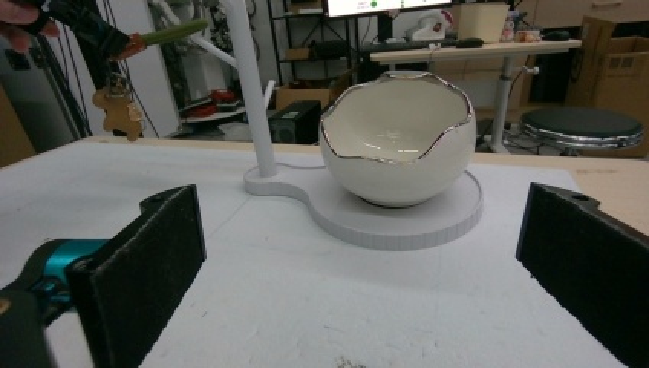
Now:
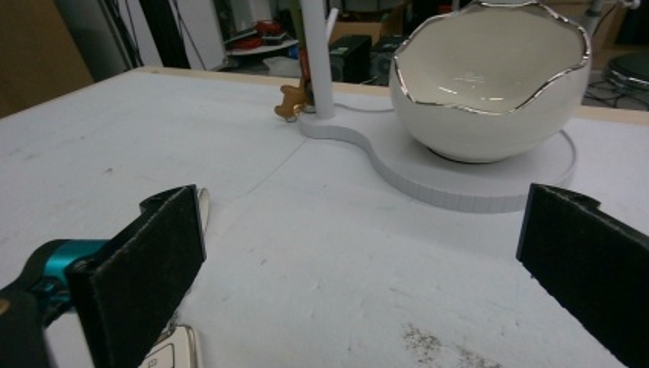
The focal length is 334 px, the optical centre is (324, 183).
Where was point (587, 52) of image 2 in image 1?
[470, 111]
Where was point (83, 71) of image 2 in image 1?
[25, 143]
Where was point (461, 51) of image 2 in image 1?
[379, 113]
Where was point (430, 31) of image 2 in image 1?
[352, 98]
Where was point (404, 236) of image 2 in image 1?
[338, 277]
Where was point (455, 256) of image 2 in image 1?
[383, 291]
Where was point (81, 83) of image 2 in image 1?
[22, 155]
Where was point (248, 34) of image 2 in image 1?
[203, 102]
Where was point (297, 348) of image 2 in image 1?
out of view
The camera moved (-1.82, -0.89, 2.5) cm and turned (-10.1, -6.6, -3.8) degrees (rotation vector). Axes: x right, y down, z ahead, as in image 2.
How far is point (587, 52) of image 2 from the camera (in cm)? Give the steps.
Match in image 1: (470, 111)
Lens distortion: small
Without the rotation = (470, 111) rotated by (10.1, 6.6, 3.8) degrees = (536, 52)
Shift in x = 536 - 587 = -51 px
Pixels from centre = 536 - 324 = 212 px
Depth = (focal length * move right - pixels from centre * move ahead) / shift = (334 * (-1.82) - 212 * 2.5) / (-51) = (-607.88 - 530) / (-51) = -1137.88 / (-51) = 22.3 cm
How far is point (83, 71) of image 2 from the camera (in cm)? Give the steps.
Match in image 1: (25, 143)
Lens distortion: small
Without the rotation = (25, 143) rotated by (10.1, 6.6, 3.8) degrees = (83, 70)
Shift in y = 70 - 71 = -1 px, too small to triangulate
Estimated depth ~ 162.6 cm
